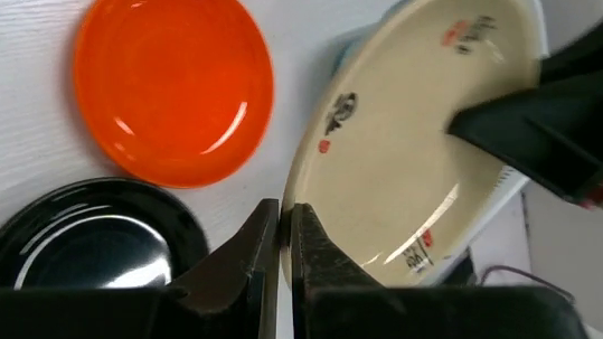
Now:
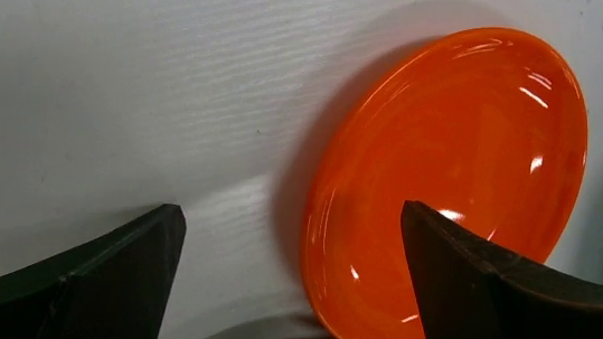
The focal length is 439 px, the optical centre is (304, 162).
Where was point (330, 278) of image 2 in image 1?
[114, 127]
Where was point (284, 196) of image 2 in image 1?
[70, 73]
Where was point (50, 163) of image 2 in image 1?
out of view
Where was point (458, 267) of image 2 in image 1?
on the gripper
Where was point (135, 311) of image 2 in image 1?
on the gripper
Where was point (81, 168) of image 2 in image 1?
out of view
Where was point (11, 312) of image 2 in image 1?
on the gripper
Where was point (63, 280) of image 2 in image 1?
on the gripper
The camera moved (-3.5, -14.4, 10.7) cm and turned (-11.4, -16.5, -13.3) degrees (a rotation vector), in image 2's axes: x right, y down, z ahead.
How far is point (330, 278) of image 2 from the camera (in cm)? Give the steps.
Same point in image 1: (114, 127)
Lens distortion: small
With the camera's turn undone = (114, 127) rotated by (11.4, 16.5, 13.3) degrees = (268, 15)
Parallax in y = 15 − 278 = -263 px
Pixels from centre = 15 − 162 = -147 px
Depth = (focal length × move down − pixels from centre × move ahead) / parallax = (439 × (-14.4) − (-147) × 10.7) / (-263) = (-6321.6 − (-1572.9)) / (-263) = -4748.7 / (-263) = 18.1 cm
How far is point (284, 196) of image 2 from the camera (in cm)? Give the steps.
Same point in image 1: (70, 73)
Lens distortion: small
With the camera's turn undone = (70, 73) rotated by (11.4, 16.5, 13.3) degrees = (238, -46)
Parallax in y = -46 − 196 = -242 px
Pixels from centre = -46 − 162 = -208 px
Depth = (focal length × move down − pixels from centre × move ahead) / parallax = (439 × (-14.4) − (-208) × 10.7) / (-242) = (-6321.6 − (-2225.6)) / (-242) = -4096 / (-242) = 16.9 cm
